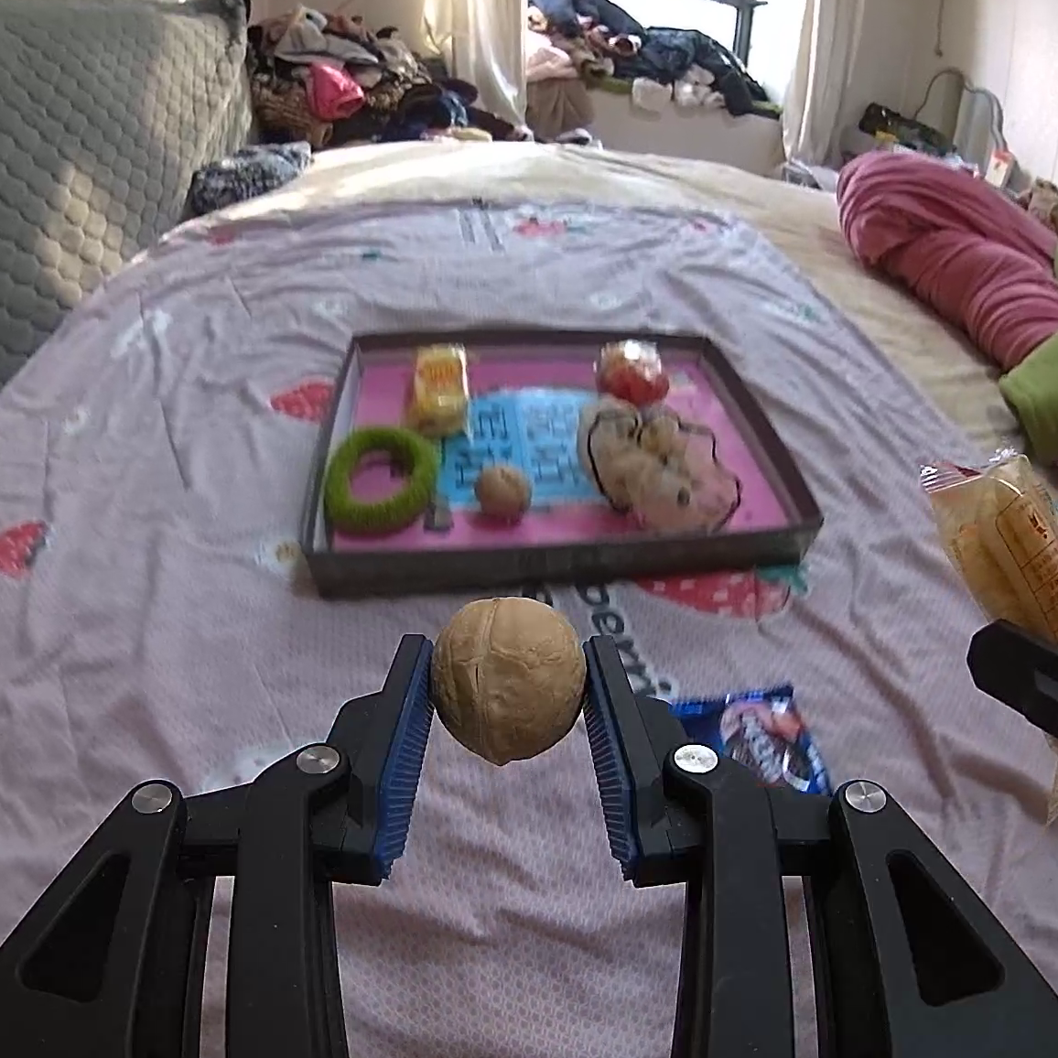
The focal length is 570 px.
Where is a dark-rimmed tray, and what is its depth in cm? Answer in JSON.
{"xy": [558, 561], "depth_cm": 30.2}
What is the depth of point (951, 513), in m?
0.117
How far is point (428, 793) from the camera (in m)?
0.217
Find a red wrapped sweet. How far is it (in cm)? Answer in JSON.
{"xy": [632, 372], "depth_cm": 37.5}
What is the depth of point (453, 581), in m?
0.302
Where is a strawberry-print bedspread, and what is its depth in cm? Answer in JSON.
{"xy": [110, 610], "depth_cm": 26.2}
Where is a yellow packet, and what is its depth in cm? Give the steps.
Pixel: (439, 387)
Edges: (411, 386), (469, 394)
Apparent span = sqrt((469 - 411)^2 + (394 - 386)^2) = 59 px
True span: about 4.2 cm
Depth = focal length * true span / apparent span = 570 * 4.2 / 59 = 40.6 cm
